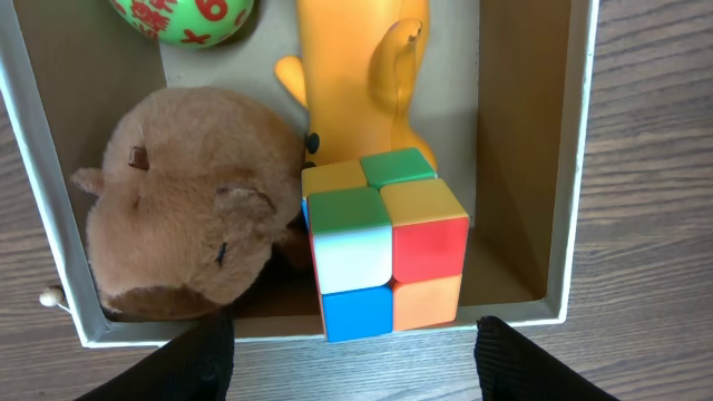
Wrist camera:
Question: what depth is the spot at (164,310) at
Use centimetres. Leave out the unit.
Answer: 12.9

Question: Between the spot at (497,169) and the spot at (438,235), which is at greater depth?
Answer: spot at (497,169)

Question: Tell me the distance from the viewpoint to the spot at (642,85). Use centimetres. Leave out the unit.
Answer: 21.0

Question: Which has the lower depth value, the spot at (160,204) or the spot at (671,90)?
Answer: spot at (160,204)

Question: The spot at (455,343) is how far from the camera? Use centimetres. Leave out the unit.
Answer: 25.9

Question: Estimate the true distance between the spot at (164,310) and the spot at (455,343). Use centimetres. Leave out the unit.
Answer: 20.0

